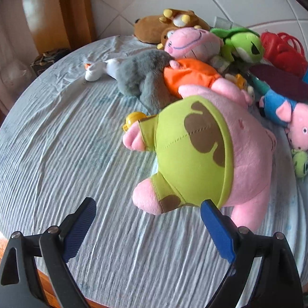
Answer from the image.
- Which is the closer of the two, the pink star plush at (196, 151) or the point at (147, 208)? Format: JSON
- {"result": "pink star plush at (196, 151)"}
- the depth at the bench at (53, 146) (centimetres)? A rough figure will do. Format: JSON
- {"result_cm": 23}
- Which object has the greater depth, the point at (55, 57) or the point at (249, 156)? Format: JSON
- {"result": "point at (55, 57)"}
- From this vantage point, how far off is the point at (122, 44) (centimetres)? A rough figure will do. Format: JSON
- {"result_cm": 47}
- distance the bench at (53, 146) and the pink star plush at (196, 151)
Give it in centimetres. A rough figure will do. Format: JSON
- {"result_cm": 26}
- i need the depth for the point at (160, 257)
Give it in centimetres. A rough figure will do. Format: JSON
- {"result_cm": 16}
